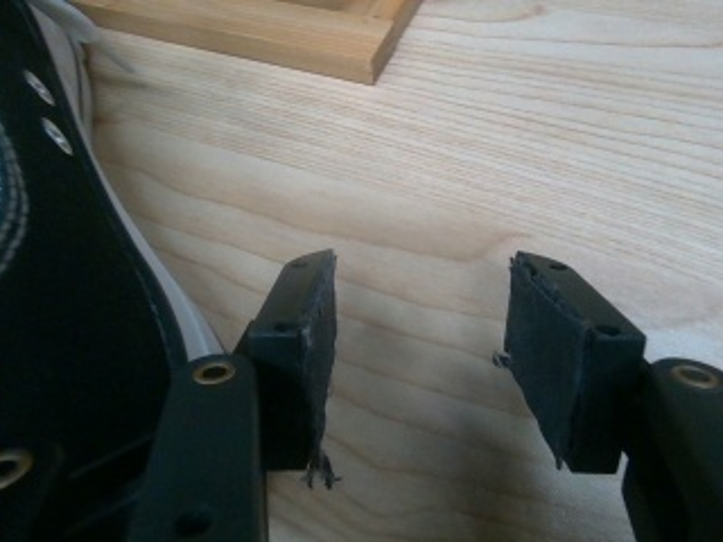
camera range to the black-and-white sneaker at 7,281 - 0.061 meters
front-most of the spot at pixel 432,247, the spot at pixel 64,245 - the spot at pixel 64,245
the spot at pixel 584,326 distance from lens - 0.068 meters
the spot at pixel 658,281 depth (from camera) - 0.118 meters
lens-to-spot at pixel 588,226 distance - 0.128 meters
